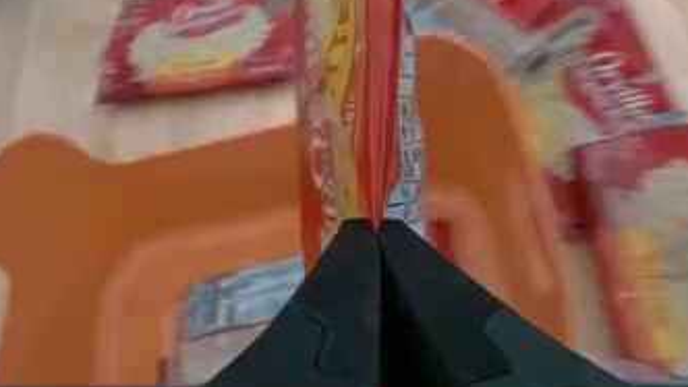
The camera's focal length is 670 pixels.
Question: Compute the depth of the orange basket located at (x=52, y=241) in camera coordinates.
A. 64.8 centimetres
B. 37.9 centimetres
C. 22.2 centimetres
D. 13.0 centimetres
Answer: B

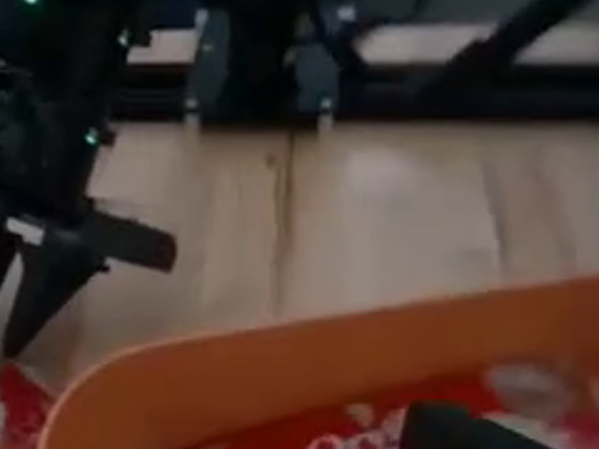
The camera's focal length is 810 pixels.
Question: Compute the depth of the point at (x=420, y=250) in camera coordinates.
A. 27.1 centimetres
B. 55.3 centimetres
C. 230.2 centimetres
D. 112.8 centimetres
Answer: B

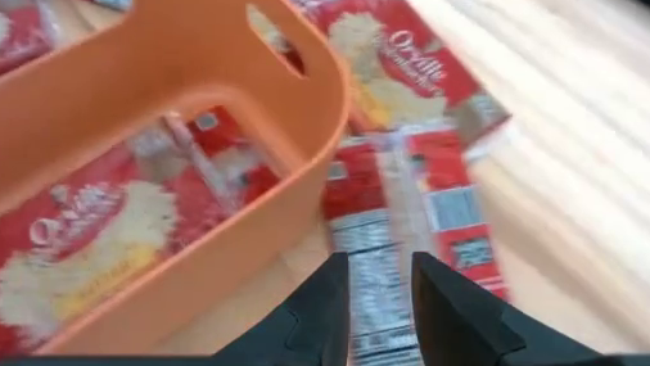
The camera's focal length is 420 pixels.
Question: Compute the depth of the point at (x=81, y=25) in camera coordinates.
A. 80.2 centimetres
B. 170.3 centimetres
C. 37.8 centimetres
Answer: C

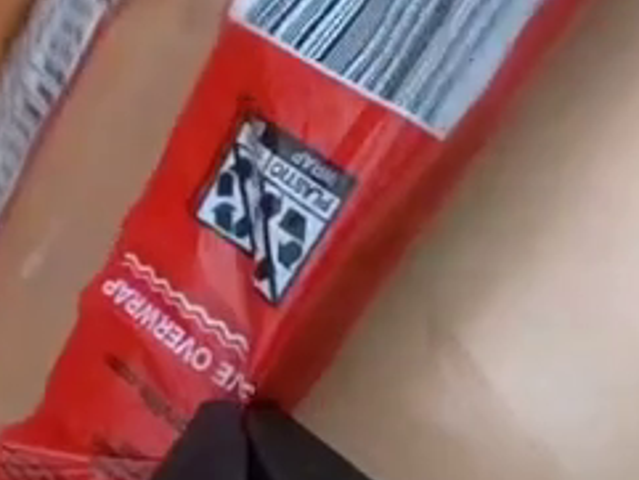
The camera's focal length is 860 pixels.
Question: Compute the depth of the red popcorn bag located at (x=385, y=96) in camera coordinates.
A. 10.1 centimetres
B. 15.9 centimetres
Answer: A

